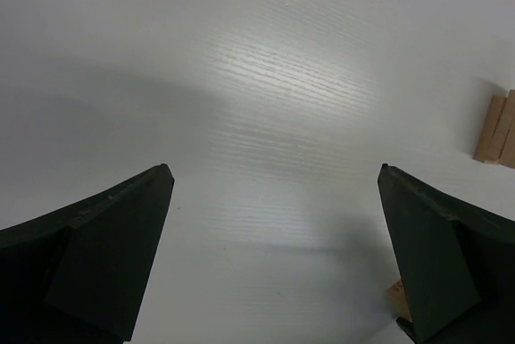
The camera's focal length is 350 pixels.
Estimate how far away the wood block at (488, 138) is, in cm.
37.5
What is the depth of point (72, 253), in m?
0.08
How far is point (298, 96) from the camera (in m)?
0.29
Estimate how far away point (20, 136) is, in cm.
22.4
